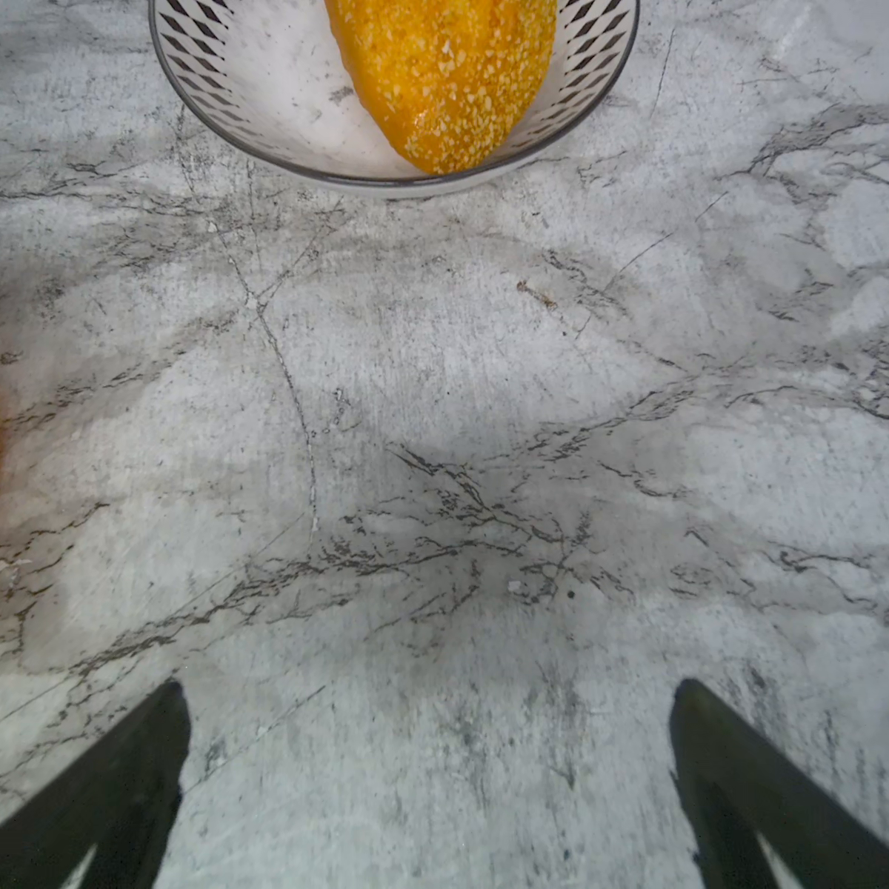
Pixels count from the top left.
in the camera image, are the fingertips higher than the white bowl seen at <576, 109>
No.
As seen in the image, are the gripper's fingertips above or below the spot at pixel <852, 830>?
Above.
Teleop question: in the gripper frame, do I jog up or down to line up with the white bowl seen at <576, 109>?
Up.
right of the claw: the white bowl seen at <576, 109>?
yes
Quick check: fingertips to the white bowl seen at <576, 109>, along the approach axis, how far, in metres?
0.166 m.
